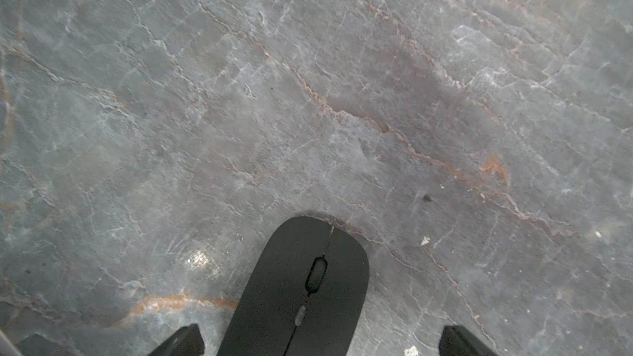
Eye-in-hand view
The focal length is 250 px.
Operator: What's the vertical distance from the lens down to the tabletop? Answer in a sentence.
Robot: The camera is at 0.143 metres.
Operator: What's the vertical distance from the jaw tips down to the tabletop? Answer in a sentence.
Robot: The tips are 0.045 metres up.
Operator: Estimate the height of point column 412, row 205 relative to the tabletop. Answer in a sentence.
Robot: Its height is 0.000 metres.
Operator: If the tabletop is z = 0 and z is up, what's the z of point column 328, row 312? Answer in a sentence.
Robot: Its height is 0.022 metres.
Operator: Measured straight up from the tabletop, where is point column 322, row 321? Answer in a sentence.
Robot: Its height is 0.023 metres.
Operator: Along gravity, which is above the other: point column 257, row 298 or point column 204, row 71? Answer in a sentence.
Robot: It's point column 257, row 298.
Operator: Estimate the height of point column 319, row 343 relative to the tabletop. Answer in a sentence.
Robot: It's 0.023 metres up.
